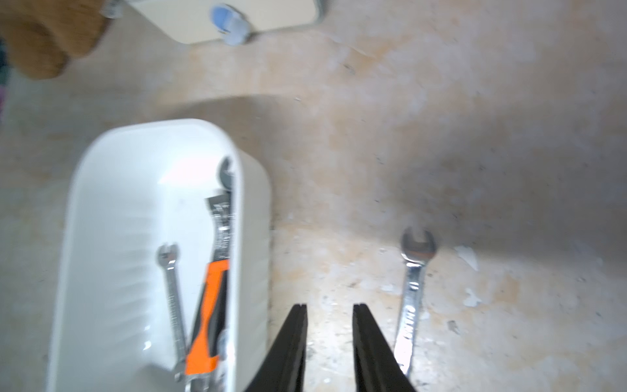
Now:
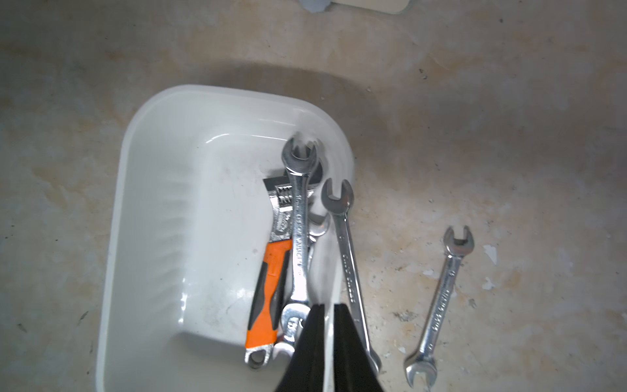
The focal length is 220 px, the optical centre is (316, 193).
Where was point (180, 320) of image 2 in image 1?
[146, 352]
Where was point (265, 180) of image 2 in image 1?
[207, 200]
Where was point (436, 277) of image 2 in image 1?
[398, 293]
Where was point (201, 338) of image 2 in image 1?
[163, 369]
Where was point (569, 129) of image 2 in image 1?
[547, 83]
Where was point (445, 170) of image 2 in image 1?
[390, 162]
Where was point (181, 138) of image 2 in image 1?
[135, 176]
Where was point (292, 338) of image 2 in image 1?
[232, 369]
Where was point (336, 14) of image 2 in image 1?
[262, 41]
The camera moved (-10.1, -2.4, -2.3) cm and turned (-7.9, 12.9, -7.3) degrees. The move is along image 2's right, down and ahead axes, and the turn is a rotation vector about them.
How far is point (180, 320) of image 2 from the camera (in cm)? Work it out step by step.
In image 1: (146, 352)
Lens distortion: small, but non-square pixels can throw off triangulation
Estimated depth ≈ 21.7 cm
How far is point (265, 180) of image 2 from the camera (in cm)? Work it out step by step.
In image 1: (207, 200)
Lens distortion: small
Corrected for the turn = (207, 200) rotated by (7.9, -12.9, 7.3) degrees = (137, 148)
Disparity in x = 137 − 265 = -128 px
Pixels from centre = 137 − 316 = -179 px
Depth = (focal length × move right − pixels from centre × move ahead) ÷ disparity = (220 × (-10.1) − (-179) × (-2.3)) ÷ (-128) = (-2222 − 411.7) ÷ (-128) = -2633.7 ÷ (-128) = 20.6 cm
